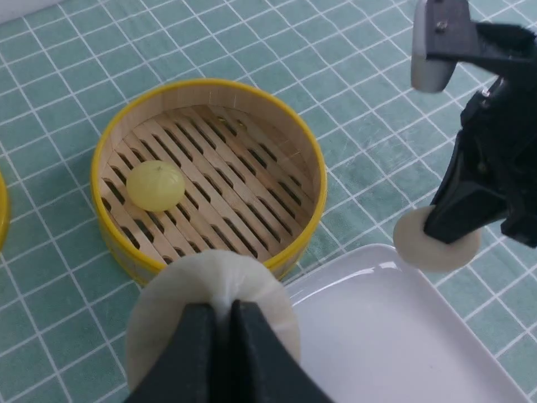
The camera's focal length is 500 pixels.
Input: Which one is closer to the lens, the pale bun located at 196,286 or the steamer basket, in this image? Answer in a sentence.
Output: Between the pale bun located at 196,286 and the steamer basket, the one more in the foreground is the pale bun.
Input: Not the length, the width: how wide is the yellow bun located at 155,185? I need it in millimetres. Answer in a sentence.
Output: The yellow bun located at 155,185 is approximately 57mm in width.
Input: depth from camera for the white plate
I need it in millimetres. Answer in a sentence.
Output: The estimated depth of the white plate from the camera is 476mm.
Input: How far off is the yellow bun located at 155,185 from whoever took this picture? I need it in millimetres. Answer in a sentence.
Output: The estimated depth of the yellow bun located at 155,185 from the camera is 474mm.
